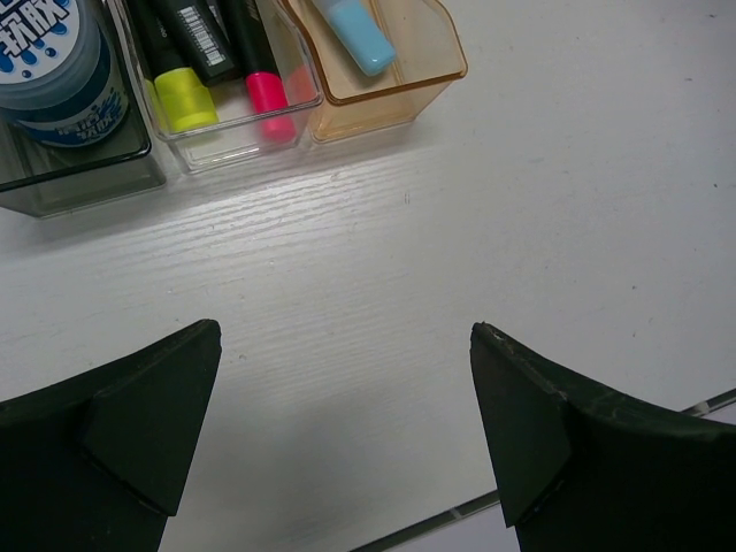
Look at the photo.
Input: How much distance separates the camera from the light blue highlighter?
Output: About 27.0 cm
